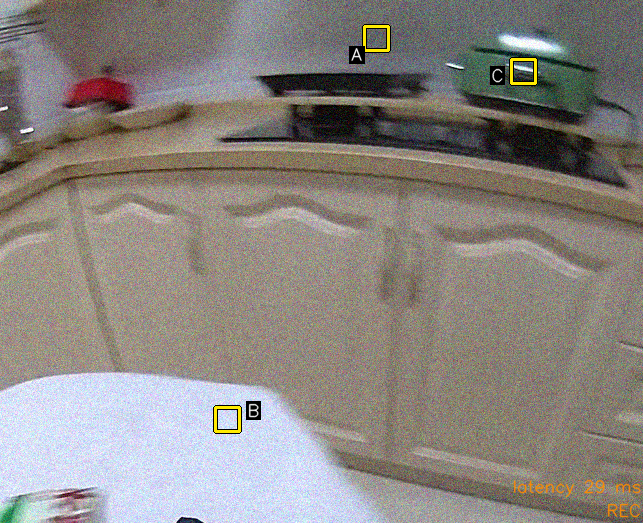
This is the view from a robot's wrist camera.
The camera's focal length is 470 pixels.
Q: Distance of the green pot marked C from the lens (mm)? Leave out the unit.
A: 784
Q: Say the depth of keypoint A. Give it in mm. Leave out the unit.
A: 1274
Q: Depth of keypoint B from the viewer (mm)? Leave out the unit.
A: 366
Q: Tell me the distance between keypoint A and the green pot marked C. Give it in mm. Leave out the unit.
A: 604
